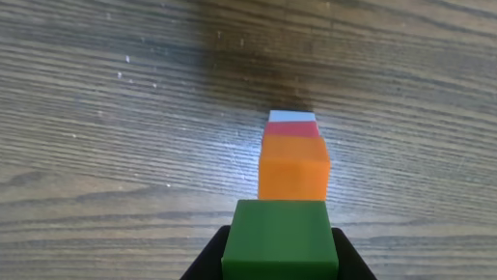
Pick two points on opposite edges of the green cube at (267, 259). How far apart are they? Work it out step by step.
Real span ~ 2.8 cm
Opposite edges: (222, 259), (337, 259)
Span in the image = 337 - 222 = 115 px
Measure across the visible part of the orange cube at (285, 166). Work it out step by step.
Real span ~ 2.8 cm
Opposite edges: (259, 166), (330, 168)
Span in the image = sqrt((330 - 259)**2 + (168 - 166)**2) = 71 px
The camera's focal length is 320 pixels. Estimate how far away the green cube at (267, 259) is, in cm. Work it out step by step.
Depth = focal length * real span / span in the image = 320 * 2.8 / 115 = 7.8 cm
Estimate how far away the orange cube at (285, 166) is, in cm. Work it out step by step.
Depth = focal length * real span / span in the image = 320 * 2.8 / 71 = 12.6 cm
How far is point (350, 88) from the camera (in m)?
0.180
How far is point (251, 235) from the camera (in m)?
0.085
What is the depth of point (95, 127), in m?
0.192
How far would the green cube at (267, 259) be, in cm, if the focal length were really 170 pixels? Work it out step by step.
Depth = focal length * real span / span in the image = 170 * 2.8 / 115 = 4.1 cm
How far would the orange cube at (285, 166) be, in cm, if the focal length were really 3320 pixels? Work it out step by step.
Depth = focal length * real span / span in the image = 3320 * 2.8 / 71 = 130.9 cm
